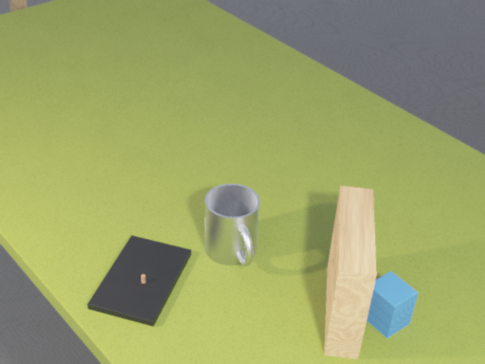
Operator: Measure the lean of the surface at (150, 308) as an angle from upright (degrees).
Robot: 90
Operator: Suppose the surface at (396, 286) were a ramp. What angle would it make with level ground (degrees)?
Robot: 0
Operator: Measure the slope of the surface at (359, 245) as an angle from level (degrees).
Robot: 0
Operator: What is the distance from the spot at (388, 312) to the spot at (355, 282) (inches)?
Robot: 4
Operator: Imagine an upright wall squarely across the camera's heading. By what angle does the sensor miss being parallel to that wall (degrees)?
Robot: 38
